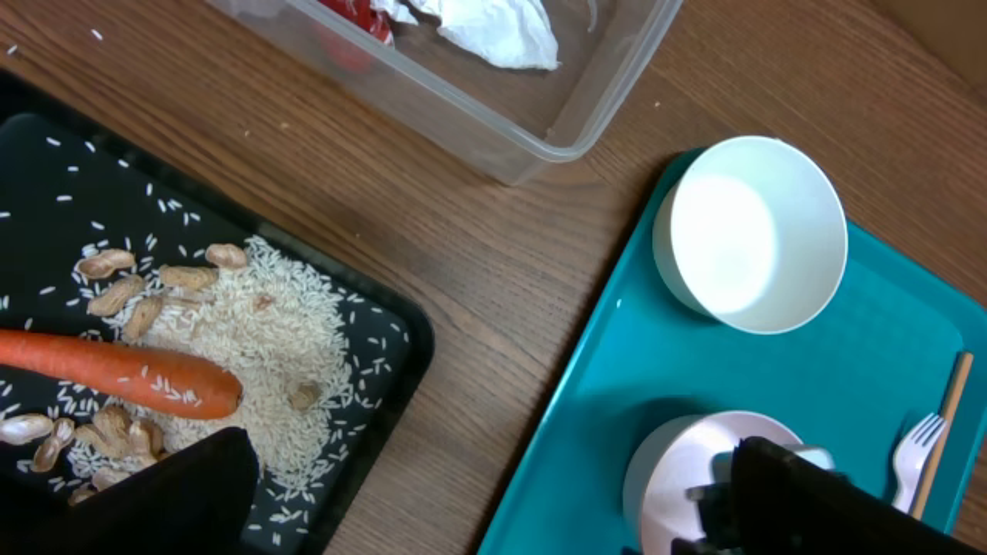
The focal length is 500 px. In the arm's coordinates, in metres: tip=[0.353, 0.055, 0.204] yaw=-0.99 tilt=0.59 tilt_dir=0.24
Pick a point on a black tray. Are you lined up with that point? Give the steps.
Black tray: pixel (47, 230)
Spot straight below the gripper: (418, 367)
Gap right in the picture ≈ -0.199 m
Gap up in the picture ≈ 0.072 m
Picture right, in the arm's axes = (cos(yaw), sin(yaw)) = (cos(-0.99), sin(-0.99)) = (0.549, -0.836)
Picture up, in the arm's axes = (-sin(yaw), cos(yaw)) = (0.836, 0.549)
Move = gap right × picture right + gap up × picture up = -0.199 × (0.549, -0.836) + 0.072 × (0.836, 0.549) = (-0.049, 0.206) m
New position = tip + move = (0.353, 0.055) + (-0.049, 0.206) = (0.304, 0.261) m
Length of the move = √((-0.049)² + 0.206²) = 0.212 m
Lined up (within 0.02 m)? 0.212 ≥ 0.02, so no
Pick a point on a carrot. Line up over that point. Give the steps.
Carrot: pixel (104, 367)
Spot straight below the gripper: (418, 367)
Gap right in the picture ≈ -0.158 m
Gap up in the picture ≈ 0.001 m
Picture right, in the arm's axes = (cos(yaw), sin(yaw)) = (cos(-0.99), sin(-0.99)) = (0.549, -0.836)
Picture up, in the arm's axes = (-sin(yaw), cos(yaw)) = (0.836, 0.549)
Move = gap right × picture right + gap up × picture up = -0.158 × (0.549, -0.836) + 0.001 × (0.836, 0.549) = (-0.086, 0.133) m
New position = tip + move = (0.353, 0.055) + (-0.086, 0.133) = (0.267, 0.188) m
Length of the move = √((-0.086)² + 0.133²) = 0.158 m
Lined up to begin with (within 0.02 m)? 0.158 ≥ 0.02, so no
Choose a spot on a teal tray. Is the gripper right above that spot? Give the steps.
Teal tray: pixel (848, 376)
Spot straight below the gripper: (418, 367)
Gap right in the picture ≈ 0.310 m
Gap up in the picture ≈ -0.009 m
Picture right, in the arm's axes = (cos(yaw), sin(yaw)) = (cos(-0.99), sin(-0.99)) = (0.549, -0.836)
Picture up, in the arm's axes = (-sin(yaw), cos(yaw)) = (0.836, 0.549)
Move = gap right × picture right + gap up × picture up = 0.310 × (0.549, -0.836) + (-0.009) × (0.836, 0.549) = (0.163, -0.264) m
New position = tip + move = (0.353, 0.055) + (0.163, -0.264) = (0.516, -0.209) m
Length of the move = √(0.163² + (-0.264)²) = 0.310 m
Lined up (within 0.02 m)? 0.310 ≥ 0.02, so no
